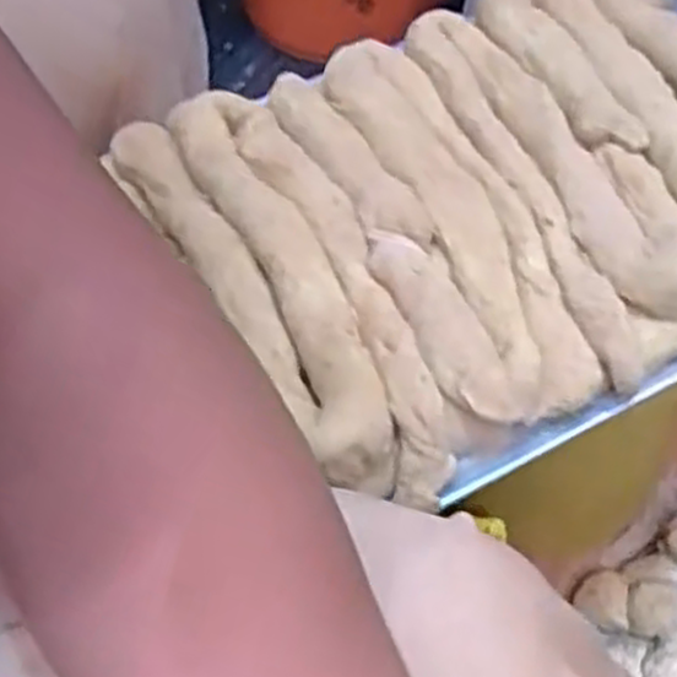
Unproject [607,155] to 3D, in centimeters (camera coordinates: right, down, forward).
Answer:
(15.9, -10.6, 56.2)

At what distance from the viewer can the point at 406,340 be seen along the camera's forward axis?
502 mm

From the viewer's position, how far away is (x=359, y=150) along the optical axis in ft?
1.895

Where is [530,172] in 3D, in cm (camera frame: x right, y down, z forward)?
(11.2, -9.5, 55.7)

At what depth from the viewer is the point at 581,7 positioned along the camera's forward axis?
2.054 ft

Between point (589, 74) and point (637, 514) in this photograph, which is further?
point (637, 514)

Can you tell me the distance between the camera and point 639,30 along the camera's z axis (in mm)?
623

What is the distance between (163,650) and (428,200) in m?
0.362

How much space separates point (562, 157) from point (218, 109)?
0.680 feet

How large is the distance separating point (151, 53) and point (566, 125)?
261mm

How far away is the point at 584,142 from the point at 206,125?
0.225 metres

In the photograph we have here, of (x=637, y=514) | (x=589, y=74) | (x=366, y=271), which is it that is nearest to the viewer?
(x=366, y=271)

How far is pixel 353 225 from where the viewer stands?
542mm

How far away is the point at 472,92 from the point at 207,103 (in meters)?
0.161

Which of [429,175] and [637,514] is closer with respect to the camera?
[429,175]

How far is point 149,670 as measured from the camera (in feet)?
0.765

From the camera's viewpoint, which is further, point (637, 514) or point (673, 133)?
point (637, 514)

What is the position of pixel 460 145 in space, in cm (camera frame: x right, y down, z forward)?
(7.4, -11.3, 57.9)

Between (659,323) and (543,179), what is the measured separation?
0.109 meters

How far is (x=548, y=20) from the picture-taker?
623 millimetres

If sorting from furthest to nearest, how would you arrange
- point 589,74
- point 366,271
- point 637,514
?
point 637,514
point 589,74
point 366,271

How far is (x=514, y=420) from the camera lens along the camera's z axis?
1.563ft

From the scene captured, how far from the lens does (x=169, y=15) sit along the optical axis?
2.086 ft
